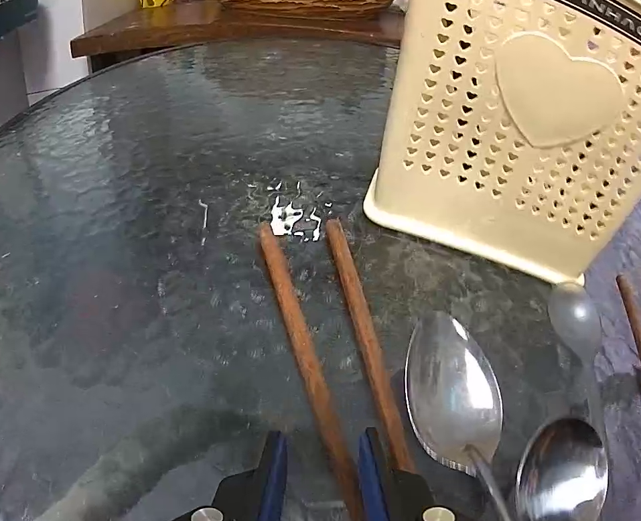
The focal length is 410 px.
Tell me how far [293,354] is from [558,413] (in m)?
0.116

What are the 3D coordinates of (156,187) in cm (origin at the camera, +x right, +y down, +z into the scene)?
(-9.5, -4.6, 22.7)

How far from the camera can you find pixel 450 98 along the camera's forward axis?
161 mm

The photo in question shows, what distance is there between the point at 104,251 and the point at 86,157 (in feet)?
0.367

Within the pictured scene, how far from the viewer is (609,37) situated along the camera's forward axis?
0.115m

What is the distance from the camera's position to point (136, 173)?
236 millimetres

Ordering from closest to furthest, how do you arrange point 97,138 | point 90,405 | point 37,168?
1. point 90,405
2. point 37,168
3. point 97,138

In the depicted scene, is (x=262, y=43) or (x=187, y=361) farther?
(x=262, y=43)

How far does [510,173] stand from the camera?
17.5 cm

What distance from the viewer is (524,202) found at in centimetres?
18.3

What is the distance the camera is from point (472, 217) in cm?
19.9

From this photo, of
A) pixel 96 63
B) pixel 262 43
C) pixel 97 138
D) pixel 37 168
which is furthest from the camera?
pixel 96 63

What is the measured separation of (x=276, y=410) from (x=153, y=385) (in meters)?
0.047

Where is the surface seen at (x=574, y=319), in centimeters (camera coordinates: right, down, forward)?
(12.2, 2.3, 16.9)

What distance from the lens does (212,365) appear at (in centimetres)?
14.6

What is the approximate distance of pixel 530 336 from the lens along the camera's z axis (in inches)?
6.87

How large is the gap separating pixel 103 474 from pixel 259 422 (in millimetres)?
58

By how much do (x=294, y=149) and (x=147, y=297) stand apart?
0.148 meters

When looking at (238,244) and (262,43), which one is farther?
(262,43)

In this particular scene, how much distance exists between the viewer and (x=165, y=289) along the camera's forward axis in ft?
0.559

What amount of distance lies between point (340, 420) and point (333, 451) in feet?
0.039

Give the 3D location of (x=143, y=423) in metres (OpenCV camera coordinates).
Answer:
(-0.062, 0.054, 0.125)

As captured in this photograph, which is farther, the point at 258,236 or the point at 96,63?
the point at 96,63
